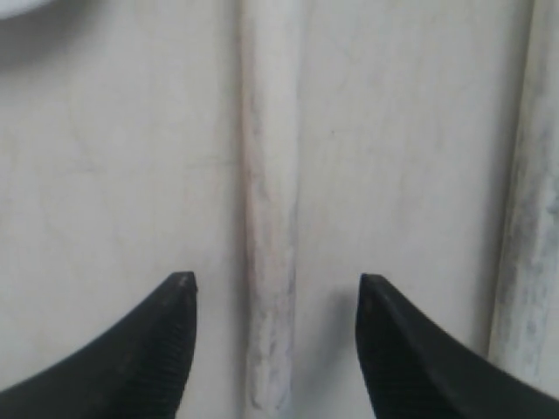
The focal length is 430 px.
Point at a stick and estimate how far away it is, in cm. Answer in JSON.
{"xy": [271, 39], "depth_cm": 10.6}
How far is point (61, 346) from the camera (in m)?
0.130
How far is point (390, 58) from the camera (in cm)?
11.0
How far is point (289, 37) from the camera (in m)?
0.106
